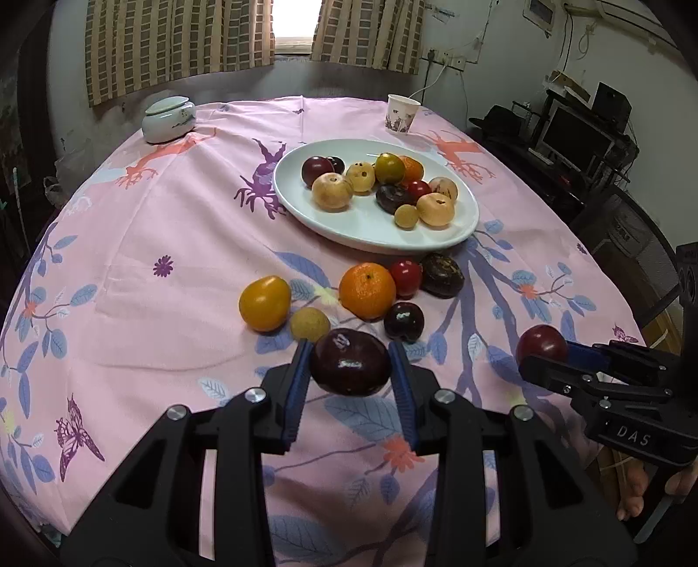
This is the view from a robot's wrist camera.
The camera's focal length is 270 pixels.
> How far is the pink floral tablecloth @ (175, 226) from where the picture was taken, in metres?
Roughly 0.260 m from the viewpoint.
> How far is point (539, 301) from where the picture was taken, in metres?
Roughly 0.248 m from the viewpoint.
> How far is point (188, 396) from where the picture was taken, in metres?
Roughly 0.152 m from the viewpoint.
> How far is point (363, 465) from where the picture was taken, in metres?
Roughly 0.135 m from the viewpoint.
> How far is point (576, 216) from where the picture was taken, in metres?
Roughly 0.729 m from the viewpoint.
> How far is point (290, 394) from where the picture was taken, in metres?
Roughly 0.082 m from the viewpoint.
